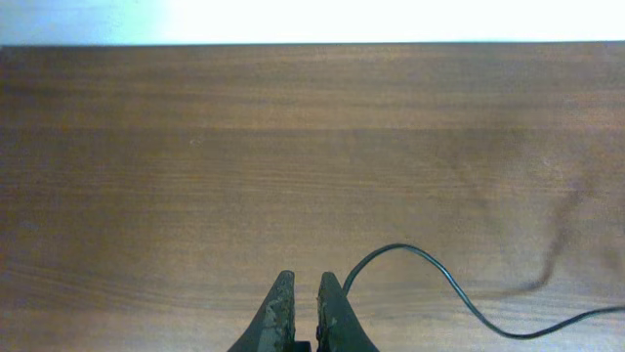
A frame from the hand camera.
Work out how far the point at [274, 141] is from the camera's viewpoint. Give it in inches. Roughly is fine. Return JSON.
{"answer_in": 19}

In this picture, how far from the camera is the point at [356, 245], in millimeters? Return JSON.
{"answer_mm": 456}

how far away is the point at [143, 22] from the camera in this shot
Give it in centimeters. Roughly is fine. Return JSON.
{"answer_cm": 49}

